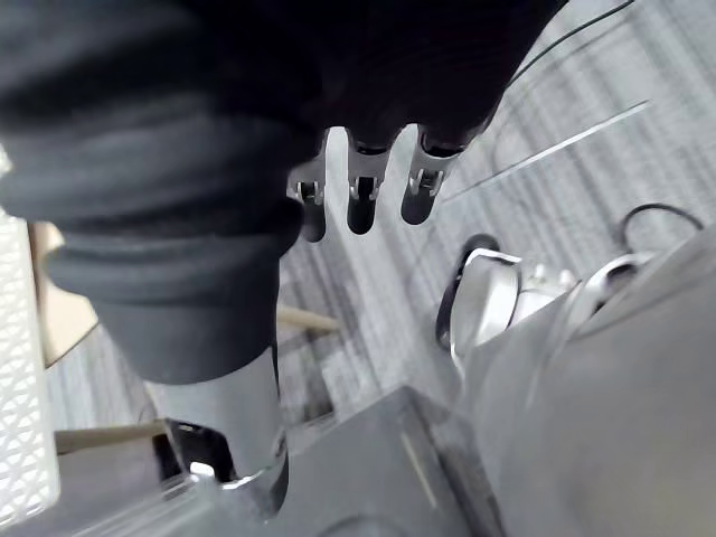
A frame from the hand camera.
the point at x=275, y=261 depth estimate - 6.2 centimetres
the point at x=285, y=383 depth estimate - 67.8 centimetres
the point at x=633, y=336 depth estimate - 11.9 centimetres
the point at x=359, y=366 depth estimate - 62.5 centimetres
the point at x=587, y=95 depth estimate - 52.5 centimetres
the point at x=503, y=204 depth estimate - 55.4 centimetres
